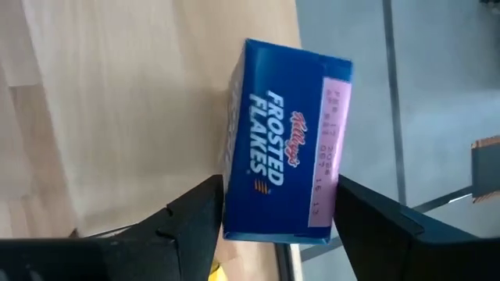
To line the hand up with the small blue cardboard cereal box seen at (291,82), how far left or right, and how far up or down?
Right: 2 mm, then up: 44 mm.
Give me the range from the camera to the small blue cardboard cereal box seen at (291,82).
88 mm.
